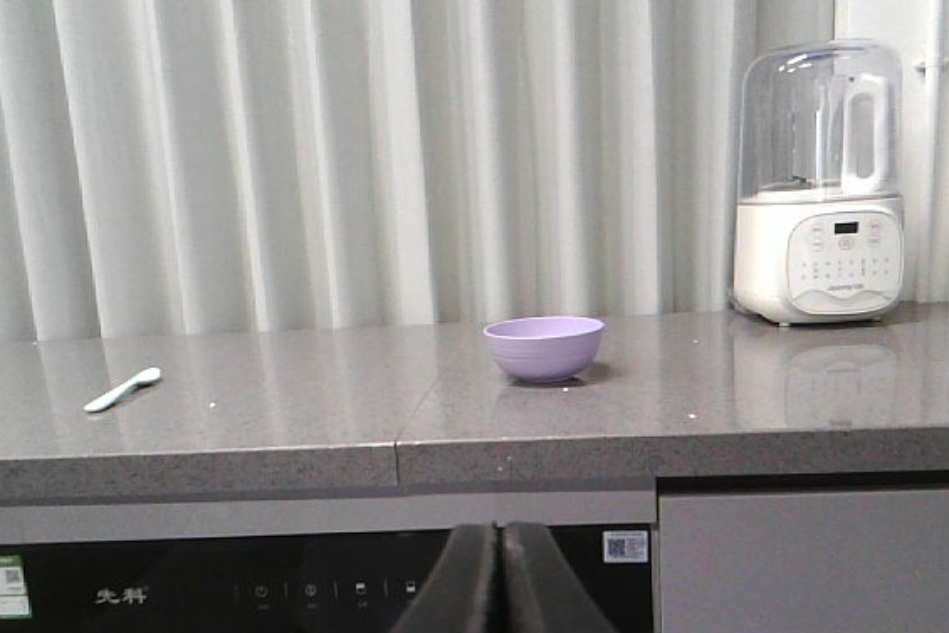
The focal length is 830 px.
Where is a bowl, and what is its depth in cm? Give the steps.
Pixel: (538, 348)
Edge pixels: (489, 349), (597, 349)
Apparent size = 597 - 489 = 108 px
True size ≈ 11.5 cm
Distance from the camera = focal length * true size / apparent size = 830 * 11.5 / 108 = 88.4 cm
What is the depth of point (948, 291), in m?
1.268
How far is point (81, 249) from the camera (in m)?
1.430
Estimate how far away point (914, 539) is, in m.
0.726
